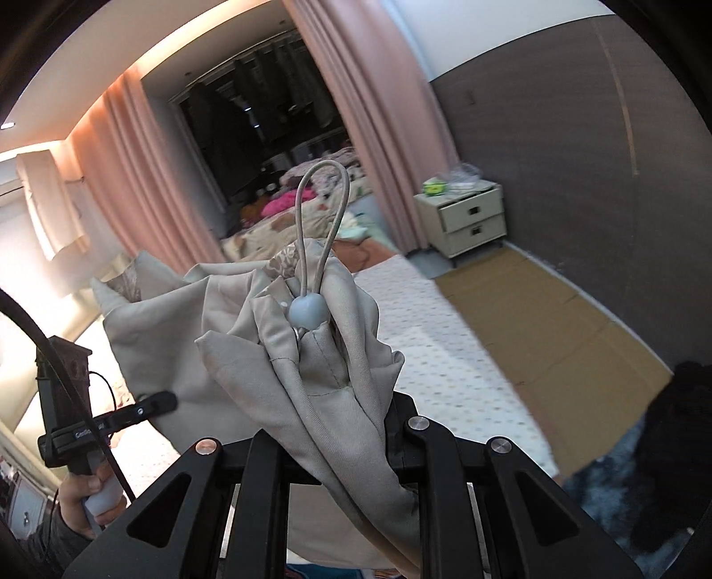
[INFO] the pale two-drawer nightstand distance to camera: 1.5 meters
